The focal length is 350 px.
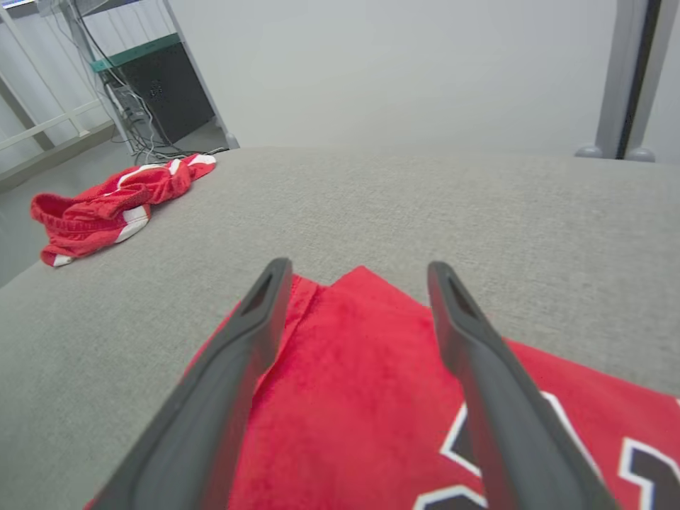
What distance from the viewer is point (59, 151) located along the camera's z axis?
8.848 ft

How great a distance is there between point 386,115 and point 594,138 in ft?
1.291

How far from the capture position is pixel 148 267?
34.6 centimetres

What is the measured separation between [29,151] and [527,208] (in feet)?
11.446

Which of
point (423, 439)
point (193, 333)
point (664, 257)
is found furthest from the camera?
point (193, 333)

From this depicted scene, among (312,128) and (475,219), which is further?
(312,128)

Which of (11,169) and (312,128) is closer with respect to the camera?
(312,128)

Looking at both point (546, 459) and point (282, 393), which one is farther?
point (282, 393)

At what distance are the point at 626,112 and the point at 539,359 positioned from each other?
55.2cm

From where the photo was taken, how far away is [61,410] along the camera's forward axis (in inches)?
9.72

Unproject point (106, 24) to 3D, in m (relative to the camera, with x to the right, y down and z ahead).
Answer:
(-1.758, -1.737, 2.597)

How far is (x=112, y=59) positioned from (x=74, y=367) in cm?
205.7

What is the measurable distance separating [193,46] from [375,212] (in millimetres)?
940

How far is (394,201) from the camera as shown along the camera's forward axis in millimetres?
318

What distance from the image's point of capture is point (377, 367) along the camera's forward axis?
16.4 cm

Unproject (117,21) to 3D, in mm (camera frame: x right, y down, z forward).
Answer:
(-1710, -1791, 2645)

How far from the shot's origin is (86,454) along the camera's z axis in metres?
0.214

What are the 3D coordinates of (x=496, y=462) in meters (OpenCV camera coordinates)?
(0.028, 0.038, 0.060)

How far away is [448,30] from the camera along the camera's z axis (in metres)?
0.552

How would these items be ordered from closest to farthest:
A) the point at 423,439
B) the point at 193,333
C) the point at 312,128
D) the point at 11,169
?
the point at 423,439, the point at 193,333, the point at 312,128, the point at 11,169

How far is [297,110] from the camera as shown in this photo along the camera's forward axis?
2.879 ft

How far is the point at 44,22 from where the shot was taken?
2377mm

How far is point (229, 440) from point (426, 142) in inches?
28.89
